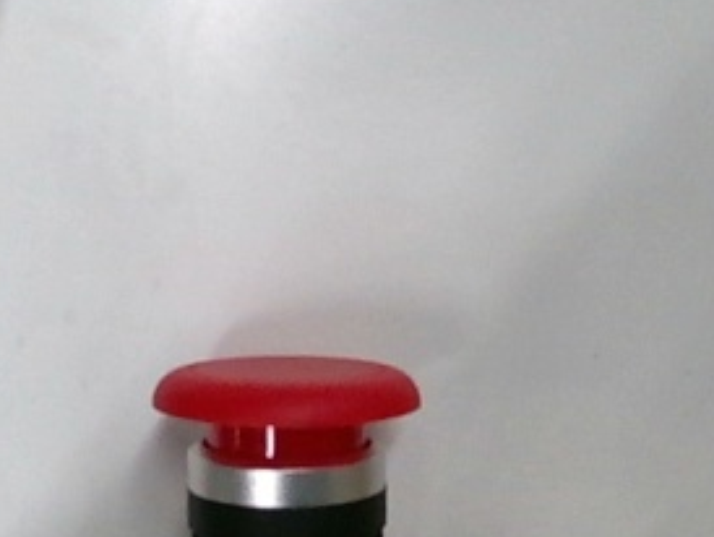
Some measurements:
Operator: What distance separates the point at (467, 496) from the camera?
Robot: 16.8 cm
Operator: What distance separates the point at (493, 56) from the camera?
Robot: 17.0 cm
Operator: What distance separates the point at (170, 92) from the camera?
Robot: 16.4 cm
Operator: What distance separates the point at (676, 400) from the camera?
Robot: 17.2 cm
